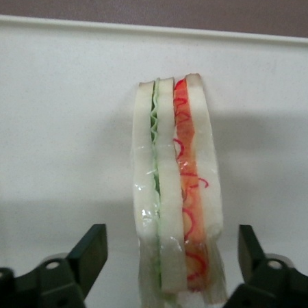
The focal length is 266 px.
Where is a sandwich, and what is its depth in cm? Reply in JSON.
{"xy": [175, 212], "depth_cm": 14.0}
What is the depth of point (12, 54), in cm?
18.6
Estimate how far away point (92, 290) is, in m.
0.239
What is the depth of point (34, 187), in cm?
21.2
